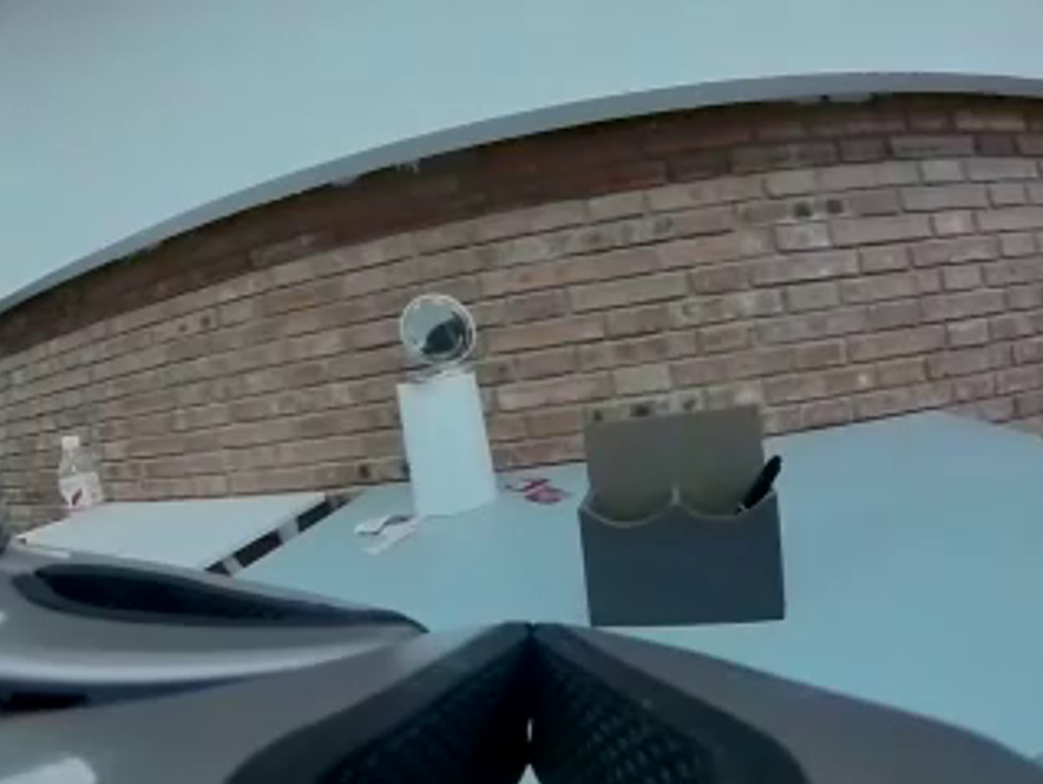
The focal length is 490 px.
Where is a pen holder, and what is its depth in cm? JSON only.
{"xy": [680, 562], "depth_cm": 36.2}
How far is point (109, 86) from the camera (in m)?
0.894
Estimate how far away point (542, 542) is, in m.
0.584
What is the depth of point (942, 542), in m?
0.374
